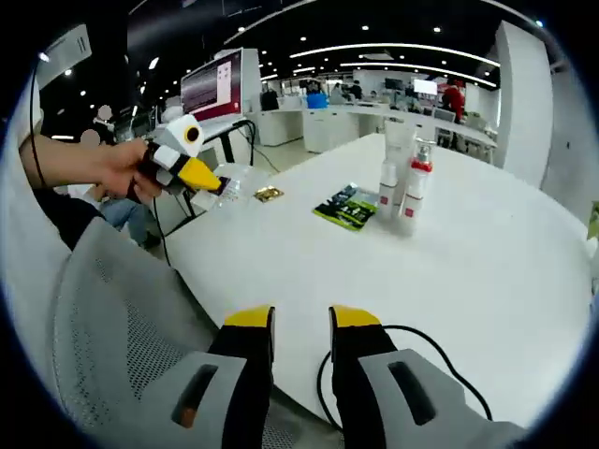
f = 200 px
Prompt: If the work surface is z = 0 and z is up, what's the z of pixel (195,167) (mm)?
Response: 176

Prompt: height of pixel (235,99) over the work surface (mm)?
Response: 248

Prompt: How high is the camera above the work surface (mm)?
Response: 226

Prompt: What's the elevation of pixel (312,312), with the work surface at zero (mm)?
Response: 0

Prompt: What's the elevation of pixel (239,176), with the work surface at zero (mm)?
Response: 158

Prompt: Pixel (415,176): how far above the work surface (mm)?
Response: 107

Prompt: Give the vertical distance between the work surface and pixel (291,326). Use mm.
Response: 0

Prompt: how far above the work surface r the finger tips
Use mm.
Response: 105

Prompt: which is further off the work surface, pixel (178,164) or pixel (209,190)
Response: pixel (178,164)

